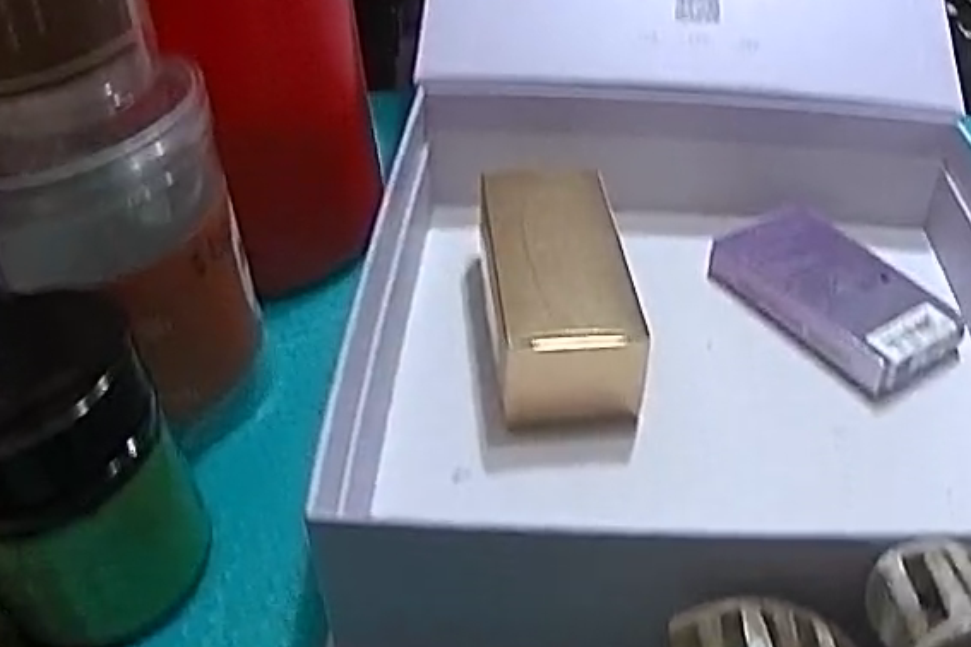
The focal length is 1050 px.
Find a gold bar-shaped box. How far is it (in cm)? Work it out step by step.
Position in the image: (562, 322)
Edges: (482, 308), (636, 292)
Span in the image = sqrt((636 - 482)^2 + (308 - 292)^2) = 155 px
Physical span ≈ 4.9 cm
Depth = focal length * physical span / span in the image = 1050 * 4.9 / 155 = 33.2 cm
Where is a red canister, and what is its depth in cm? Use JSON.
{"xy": [259, 65], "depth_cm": 32.8}
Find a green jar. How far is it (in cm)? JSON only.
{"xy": [71, 493], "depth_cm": 23.6}
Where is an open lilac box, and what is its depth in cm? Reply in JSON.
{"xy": [413, 579], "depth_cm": 24.8}
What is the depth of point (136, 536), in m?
0.26
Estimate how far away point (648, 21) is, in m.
0.41
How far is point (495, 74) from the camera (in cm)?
39.7
